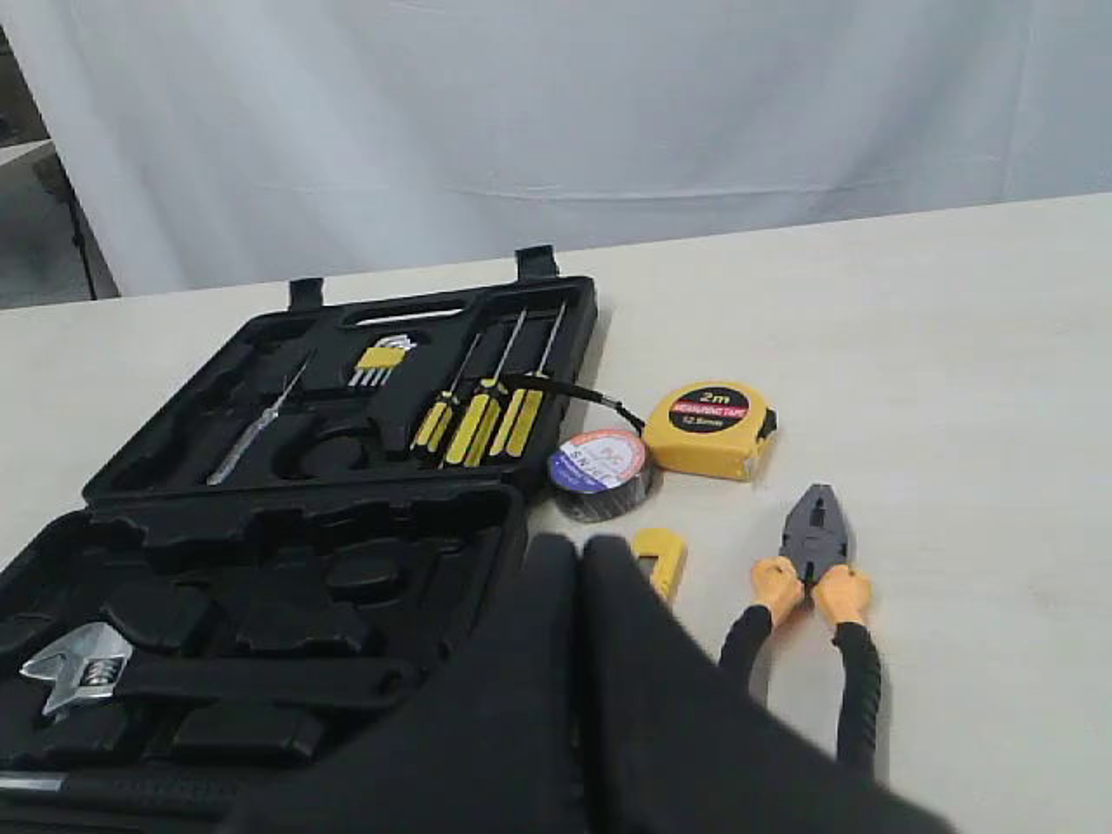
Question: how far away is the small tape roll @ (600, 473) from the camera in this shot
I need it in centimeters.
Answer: Approximately 42.4cm.

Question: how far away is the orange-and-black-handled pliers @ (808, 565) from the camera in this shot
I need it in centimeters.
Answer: Approximately 35.6cm.

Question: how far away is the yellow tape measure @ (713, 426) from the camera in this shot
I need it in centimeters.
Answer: Approximately 43.0cm.

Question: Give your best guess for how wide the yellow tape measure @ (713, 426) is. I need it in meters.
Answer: Approximately 0.061m.

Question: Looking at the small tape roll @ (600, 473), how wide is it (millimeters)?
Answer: Approximately 50mm.

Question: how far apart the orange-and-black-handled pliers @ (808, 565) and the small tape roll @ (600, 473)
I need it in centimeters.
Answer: Approximately 11.2cm.

